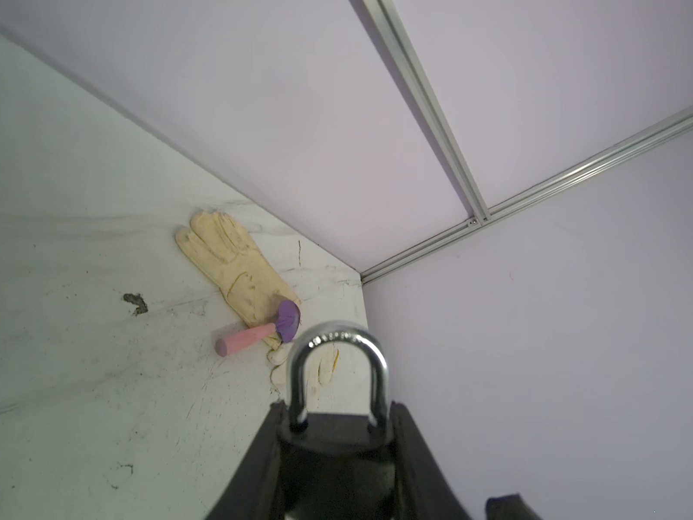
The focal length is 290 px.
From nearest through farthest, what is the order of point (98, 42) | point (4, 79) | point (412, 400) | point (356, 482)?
point (356, 482) → point (4, 79) → point (98, 42) → point (412, 400)

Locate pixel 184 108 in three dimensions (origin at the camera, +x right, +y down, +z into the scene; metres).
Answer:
(-0.270, -0.235, 0.476)

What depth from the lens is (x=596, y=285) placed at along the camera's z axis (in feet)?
2.034

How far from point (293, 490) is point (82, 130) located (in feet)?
1.676

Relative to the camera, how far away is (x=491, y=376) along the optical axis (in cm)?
67.7

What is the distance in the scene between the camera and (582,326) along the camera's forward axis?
61.1 centimetres

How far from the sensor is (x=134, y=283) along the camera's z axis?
36.7 centimetres

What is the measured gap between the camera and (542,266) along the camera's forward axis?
0.689 metres

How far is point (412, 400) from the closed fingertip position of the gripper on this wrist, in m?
0.745

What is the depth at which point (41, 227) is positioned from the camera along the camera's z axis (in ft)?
1.019

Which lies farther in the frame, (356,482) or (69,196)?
(69,196)

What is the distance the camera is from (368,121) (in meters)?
0.538

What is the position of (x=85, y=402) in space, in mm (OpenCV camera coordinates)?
(-261, 133, 288)

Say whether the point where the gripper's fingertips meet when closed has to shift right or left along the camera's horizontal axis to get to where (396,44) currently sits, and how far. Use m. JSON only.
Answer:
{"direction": "right", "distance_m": 0.075}

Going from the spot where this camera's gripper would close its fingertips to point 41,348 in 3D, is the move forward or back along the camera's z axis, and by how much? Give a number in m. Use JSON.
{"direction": "forward", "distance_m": 0.181}

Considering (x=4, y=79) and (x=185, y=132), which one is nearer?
(x=4, y=79)

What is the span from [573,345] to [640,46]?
0.507 metres

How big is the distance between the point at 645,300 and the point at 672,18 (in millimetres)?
441

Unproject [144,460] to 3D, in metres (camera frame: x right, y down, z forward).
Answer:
(-0.216, 0.200, 0.309)

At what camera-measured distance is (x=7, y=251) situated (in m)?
0.281

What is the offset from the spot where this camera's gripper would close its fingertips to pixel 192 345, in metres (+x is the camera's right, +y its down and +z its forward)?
(-0.209, 0.060, 0.304)

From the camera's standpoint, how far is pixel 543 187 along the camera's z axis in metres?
0.716

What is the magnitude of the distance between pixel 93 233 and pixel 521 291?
806 millimetres

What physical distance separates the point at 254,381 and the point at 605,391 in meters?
0.642

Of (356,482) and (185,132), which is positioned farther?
(185,132)

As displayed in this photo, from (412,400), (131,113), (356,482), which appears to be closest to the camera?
(356,482)
